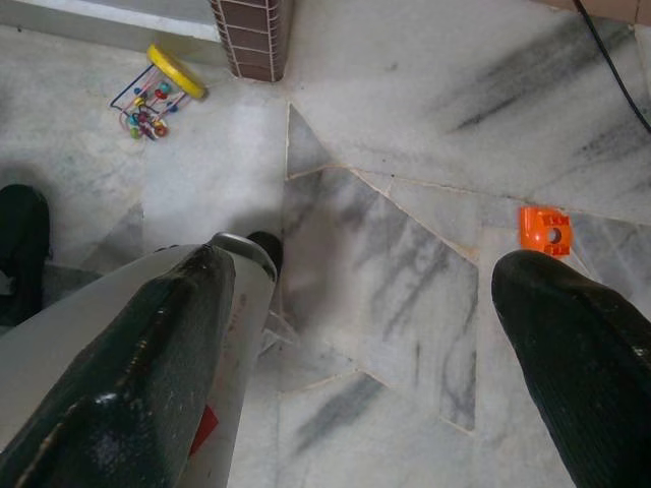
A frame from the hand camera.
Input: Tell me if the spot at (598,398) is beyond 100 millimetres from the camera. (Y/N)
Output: N
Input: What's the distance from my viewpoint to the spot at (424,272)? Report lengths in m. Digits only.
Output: 0.654
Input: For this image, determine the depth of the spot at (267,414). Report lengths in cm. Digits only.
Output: 63.5
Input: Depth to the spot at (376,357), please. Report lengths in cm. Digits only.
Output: 64.9
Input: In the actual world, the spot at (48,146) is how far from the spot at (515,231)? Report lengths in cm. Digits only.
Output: 72.1
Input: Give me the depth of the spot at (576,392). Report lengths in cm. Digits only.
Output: 7.1
